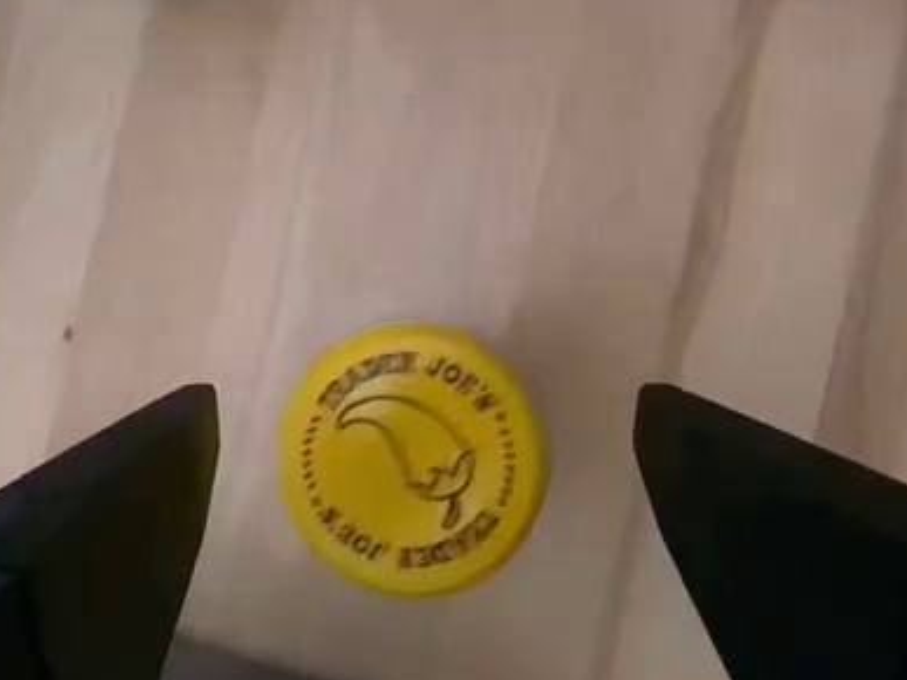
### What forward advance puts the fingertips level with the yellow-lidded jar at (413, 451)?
0.7 inches

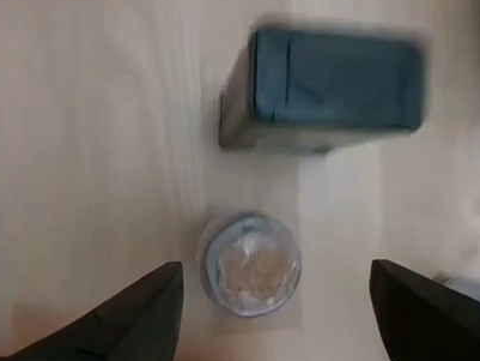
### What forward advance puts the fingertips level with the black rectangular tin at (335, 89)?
1.0 inches

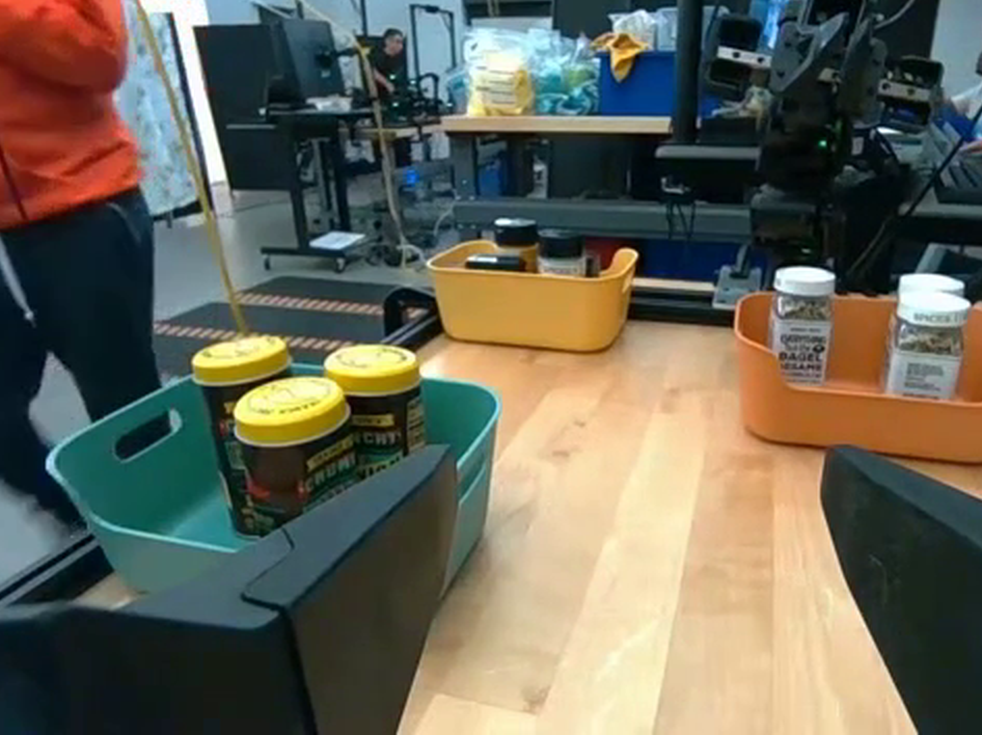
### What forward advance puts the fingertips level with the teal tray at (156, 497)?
9.3 inches

